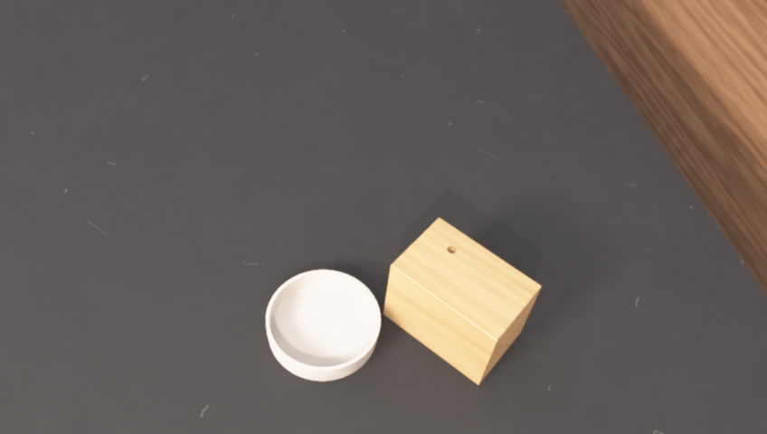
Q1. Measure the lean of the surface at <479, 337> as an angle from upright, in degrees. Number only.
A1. 0

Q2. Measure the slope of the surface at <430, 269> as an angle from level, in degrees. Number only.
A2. 0

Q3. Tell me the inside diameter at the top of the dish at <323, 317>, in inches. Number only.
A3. 3

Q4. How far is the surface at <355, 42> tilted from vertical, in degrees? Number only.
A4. 90

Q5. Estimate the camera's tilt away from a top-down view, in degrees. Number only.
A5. 38

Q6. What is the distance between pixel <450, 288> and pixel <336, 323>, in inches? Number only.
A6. 4

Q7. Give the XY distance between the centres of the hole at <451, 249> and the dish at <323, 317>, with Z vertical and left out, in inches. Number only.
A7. 4

